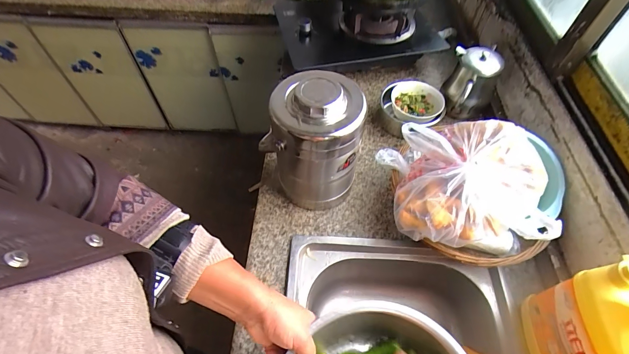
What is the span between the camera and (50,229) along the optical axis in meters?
0.188

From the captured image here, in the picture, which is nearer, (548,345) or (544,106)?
(548,345)

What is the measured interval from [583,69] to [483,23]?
0.412 metres

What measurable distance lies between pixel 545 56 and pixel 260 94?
1.208 metres

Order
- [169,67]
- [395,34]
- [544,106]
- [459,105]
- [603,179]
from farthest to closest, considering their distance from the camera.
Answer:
[169,67], [395,34], [459,105], [544,106], [603,179]

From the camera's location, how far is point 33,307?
158 mm

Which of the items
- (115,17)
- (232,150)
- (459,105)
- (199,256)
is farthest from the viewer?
(232,150)

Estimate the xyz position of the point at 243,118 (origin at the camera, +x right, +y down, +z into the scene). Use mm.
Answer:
(-396, -322, 1756)

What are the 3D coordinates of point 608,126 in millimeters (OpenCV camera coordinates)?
(512, -87, 551)

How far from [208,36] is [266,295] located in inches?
48.96

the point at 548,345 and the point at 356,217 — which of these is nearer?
the point at 548,345

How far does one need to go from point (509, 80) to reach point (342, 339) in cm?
72.5

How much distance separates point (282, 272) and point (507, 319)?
0.420 metres

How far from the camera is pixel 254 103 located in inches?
64.87

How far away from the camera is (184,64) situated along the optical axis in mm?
1475

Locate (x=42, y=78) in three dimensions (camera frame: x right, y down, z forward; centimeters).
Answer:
(-135.9, -49.4, 158.0)

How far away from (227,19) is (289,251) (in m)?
0.969

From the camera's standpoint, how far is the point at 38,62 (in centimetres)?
152.5

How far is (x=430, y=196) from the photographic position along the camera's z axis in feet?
1.626

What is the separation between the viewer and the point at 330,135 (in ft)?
1.594

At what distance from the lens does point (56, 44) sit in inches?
57.17

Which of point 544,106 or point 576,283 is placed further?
point 544,106

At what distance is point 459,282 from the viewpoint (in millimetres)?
657
